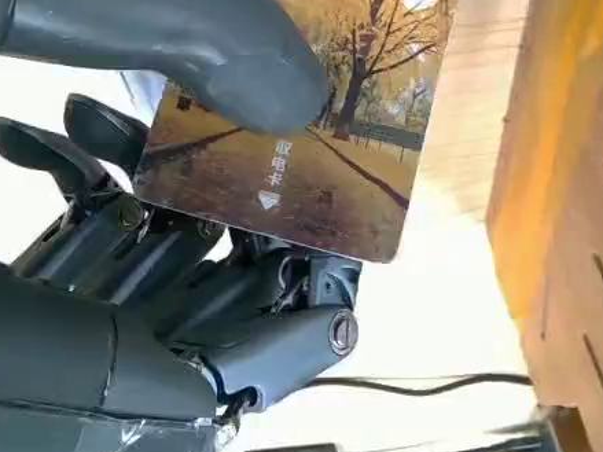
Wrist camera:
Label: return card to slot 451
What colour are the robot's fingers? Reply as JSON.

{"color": "dark grey"}

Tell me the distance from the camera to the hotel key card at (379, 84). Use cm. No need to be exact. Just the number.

12

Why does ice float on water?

Ice floats because it is less dense than liquid water.

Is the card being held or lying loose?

The card is being held by the robot hand.

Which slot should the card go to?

Slot 451

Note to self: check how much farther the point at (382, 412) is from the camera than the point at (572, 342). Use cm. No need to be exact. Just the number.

23

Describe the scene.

A dark grey robot hand with jointed fingers holds a card printed with an autumn scene of trees and a path. The card also has white Chinese characters and a small arrow on it. Behind it are a bright white surface, a dark cable and some orange-brown wood-like surfaces.

